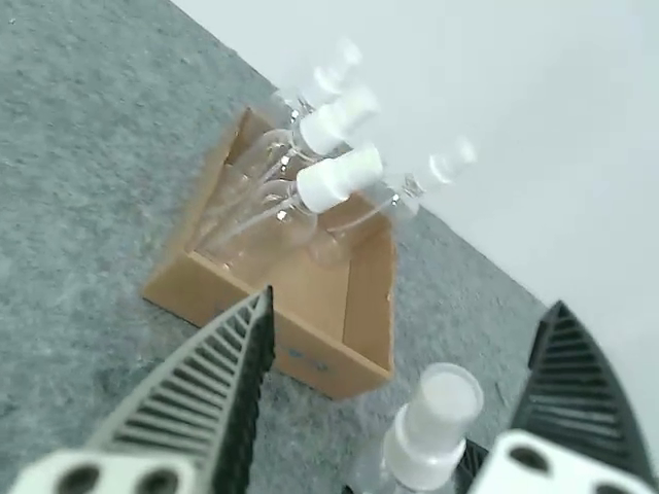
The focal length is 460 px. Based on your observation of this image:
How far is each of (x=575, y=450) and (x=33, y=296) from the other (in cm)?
21.8

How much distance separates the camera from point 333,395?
0.287m

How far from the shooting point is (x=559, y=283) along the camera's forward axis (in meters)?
0.633

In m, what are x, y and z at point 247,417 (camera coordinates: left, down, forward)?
(0.017, 0.035, 0.097)

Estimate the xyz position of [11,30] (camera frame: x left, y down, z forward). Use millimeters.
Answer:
(182, -127, 266)

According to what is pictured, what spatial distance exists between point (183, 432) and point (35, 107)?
243 mm

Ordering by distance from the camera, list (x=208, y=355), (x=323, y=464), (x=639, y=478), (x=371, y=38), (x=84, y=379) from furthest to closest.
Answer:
(x=371, y=38)
(x=323, y=464)
(x=84, y=379)
(x=208, y=355)
(x=639, y=478)

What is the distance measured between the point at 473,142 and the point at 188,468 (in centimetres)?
48.6

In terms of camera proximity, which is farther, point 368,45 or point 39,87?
point 368,45

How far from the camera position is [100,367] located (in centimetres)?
21.3

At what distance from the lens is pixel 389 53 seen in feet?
1.456

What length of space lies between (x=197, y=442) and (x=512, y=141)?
0.488 meters

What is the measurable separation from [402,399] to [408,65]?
0.310 m

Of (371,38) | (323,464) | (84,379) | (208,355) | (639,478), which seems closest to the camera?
(639,478)

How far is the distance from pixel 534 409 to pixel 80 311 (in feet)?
0.669

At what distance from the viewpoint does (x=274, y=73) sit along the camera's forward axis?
0.469m

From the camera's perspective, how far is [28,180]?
232 mm

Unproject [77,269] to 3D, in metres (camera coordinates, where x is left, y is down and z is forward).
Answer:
(0.121, 0.009, 0.227)

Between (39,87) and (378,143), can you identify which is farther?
(378,143)

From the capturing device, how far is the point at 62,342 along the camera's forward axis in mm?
209

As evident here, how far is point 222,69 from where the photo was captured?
0.370m

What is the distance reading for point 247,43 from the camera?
0.448 metres
